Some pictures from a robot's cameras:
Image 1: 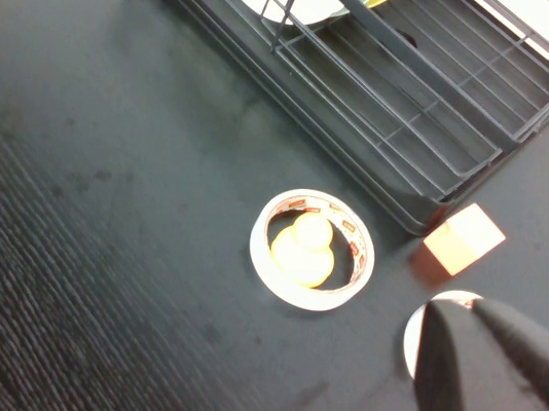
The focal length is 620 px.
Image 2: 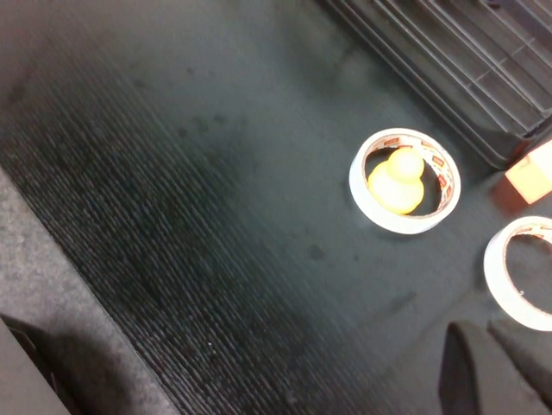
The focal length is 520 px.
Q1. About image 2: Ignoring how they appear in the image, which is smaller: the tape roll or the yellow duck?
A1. The yellow duck.

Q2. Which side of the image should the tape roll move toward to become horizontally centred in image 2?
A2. Left.

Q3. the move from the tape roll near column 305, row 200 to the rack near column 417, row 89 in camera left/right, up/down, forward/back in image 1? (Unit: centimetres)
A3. 12.4 cm to the right, 10.3 cm up and 11.6 cm forward.

